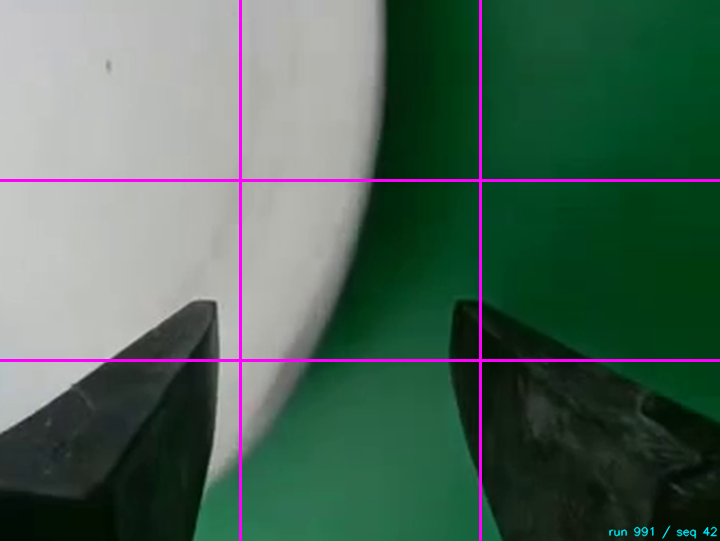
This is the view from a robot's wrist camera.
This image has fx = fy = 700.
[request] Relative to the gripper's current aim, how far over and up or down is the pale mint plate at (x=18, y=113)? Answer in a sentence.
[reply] In the plane at right angles to the fingers, the tool must move to align with the pale mint plate at (x=18, y=113) by 77 mm to the left and 17 mm up.
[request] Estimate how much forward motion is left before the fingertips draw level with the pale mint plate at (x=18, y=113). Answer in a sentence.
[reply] For the fingertips to be even with the pale mint plate at (x=18, y=113), the arm must advance 78 mm.
